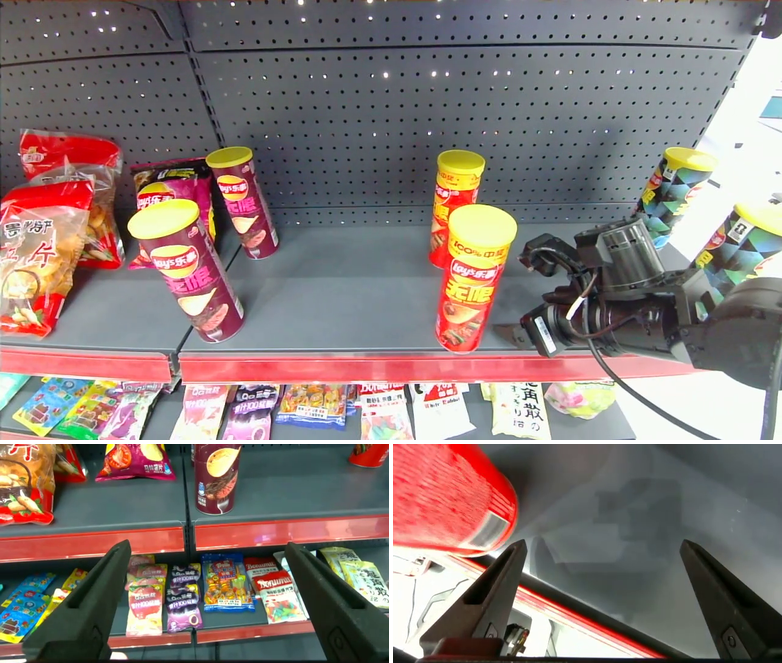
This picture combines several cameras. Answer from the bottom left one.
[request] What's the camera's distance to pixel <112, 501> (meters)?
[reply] Around 0.37m.
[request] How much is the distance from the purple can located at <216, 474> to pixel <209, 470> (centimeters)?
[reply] Around 1cm.
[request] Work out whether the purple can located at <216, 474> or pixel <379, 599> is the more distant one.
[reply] Pixel <379, 599>.
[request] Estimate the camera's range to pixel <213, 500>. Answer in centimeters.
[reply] Around 31cm.
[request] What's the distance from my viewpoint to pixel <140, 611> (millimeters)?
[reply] Around 631mm.
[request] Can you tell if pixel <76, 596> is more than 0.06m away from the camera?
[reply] Yes.
